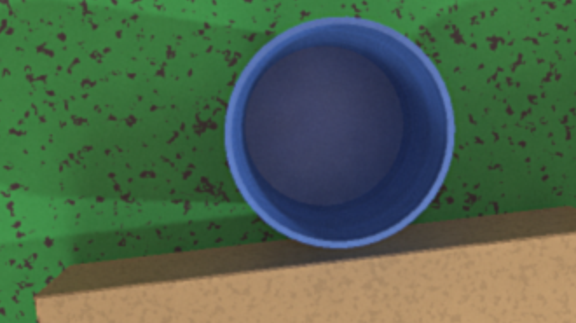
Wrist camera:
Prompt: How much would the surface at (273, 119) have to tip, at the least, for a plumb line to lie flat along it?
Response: approx. 90°

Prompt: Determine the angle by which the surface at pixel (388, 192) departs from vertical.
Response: approx. 3°

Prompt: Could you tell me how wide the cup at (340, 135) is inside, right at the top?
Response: approx. 0.066 m

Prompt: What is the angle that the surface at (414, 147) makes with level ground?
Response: approx. 87°

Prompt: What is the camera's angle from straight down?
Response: approx. 6°

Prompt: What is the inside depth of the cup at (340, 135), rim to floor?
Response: approx. 0.058 m

